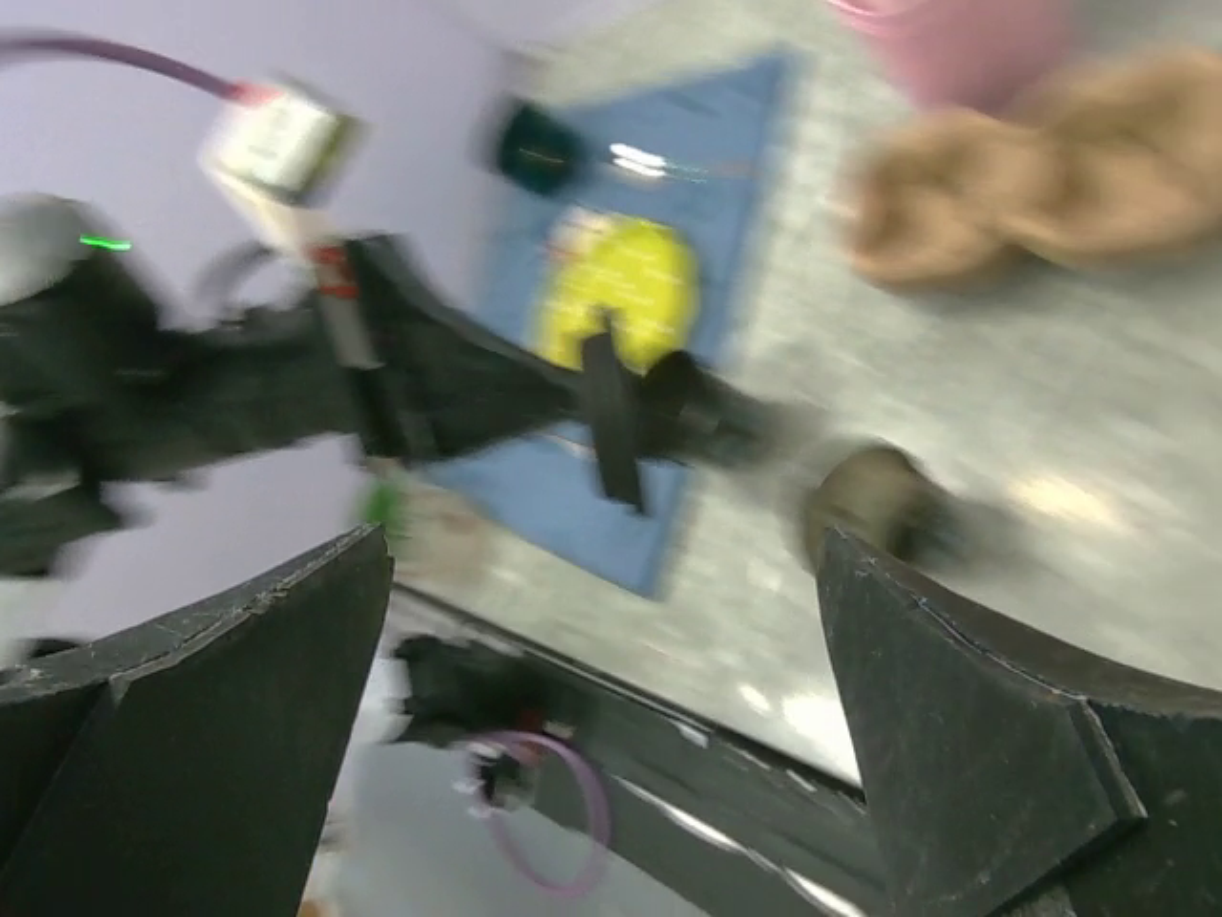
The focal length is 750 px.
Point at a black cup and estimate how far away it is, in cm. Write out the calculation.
Location: (541, 153)
Endpoints: (502, 128), (575, 177)
Size in the image = sqrt((575 - 502)^2 + (177 - 128)^2) = 88 px
True size ≈ 9.4 cm
Distance from the camera = focal length * true size / size in the image = 750 * 9.4 / 88 = 80.1 cm
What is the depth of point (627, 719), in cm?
62.2
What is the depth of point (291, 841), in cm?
10.8
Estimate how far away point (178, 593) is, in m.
0.776
